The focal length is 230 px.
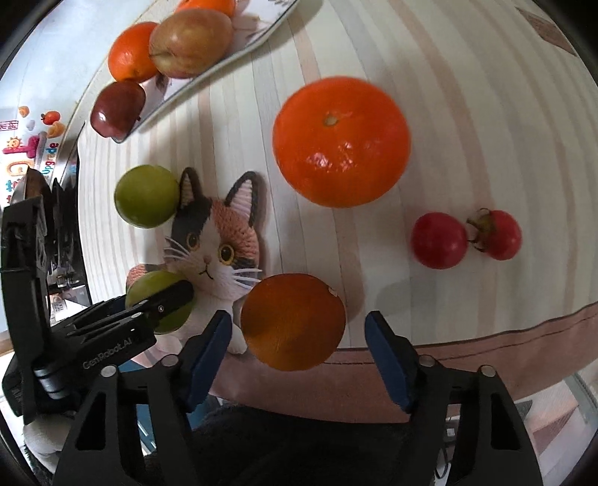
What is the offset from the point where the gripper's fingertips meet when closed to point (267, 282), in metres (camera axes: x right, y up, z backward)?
(-0.016, 0.022, 0.012)

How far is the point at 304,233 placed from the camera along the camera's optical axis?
0.141 metres

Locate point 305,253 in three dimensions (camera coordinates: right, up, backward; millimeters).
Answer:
(6, 0, -143)

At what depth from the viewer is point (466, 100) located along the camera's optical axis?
0.086 metres

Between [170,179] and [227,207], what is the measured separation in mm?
57

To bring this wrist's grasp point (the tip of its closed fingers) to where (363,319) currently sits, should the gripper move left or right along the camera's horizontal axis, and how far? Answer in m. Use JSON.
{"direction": "right", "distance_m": 0.040}

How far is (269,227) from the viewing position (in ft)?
0.491

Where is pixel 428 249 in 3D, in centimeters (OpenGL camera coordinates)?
(6.2, 0.2, -9.6)

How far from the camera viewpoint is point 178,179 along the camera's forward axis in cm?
17.9

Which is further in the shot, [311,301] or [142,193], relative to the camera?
[142,193]

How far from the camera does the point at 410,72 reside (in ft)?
0.314

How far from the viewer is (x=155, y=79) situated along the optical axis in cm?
17.3

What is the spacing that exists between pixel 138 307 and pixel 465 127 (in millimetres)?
226

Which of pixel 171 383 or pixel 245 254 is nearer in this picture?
pixel 171 383

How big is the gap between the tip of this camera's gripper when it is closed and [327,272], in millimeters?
32

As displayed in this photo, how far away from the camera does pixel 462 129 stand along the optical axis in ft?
0.302

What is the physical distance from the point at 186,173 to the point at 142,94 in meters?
0.105

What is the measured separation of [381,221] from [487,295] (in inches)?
3.19

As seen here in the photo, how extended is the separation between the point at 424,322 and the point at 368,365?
4.7 cm

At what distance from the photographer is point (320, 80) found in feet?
0.270

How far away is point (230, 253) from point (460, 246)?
0.148 metres

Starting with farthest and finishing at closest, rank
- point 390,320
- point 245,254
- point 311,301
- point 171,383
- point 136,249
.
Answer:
point 136,249, point 245,254, point 390,320, point 311,301, point 171,383

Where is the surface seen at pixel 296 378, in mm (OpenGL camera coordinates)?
(0, -97, -161)

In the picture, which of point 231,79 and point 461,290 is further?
point 231,79

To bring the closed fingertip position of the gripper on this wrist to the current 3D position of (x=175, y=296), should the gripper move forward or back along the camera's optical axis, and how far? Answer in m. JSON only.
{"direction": "forward", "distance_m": 0.022}

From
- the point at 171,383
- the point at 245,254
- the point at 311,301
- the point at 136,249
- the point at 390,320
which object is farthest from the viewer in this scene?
the point at 136,249

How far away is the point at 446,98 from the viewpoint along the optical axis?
0.300ft
